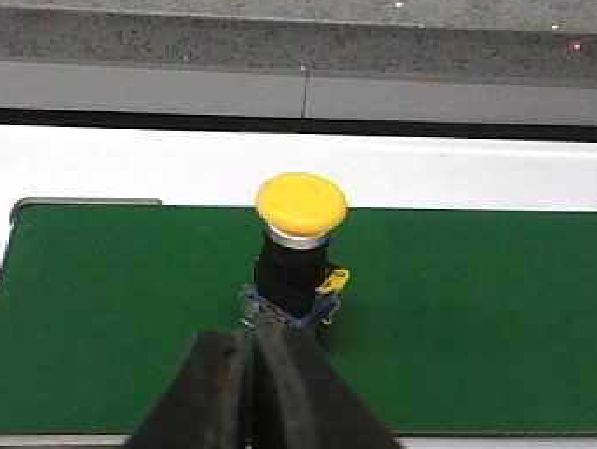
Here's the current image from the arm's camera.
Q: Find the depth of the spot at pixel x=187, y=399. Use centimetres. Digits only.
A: 9.4
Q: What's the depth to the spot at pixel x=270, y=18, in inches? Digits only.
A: 23.1
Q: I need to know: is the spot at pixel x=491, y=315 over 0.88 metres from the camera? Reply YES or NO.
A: NO
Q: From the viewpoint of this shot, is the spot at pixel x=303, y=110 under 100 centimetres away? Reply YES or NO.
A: YES
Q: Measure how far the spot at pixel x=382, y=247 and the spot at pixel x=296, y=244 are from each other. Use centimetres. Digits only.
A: 10.6
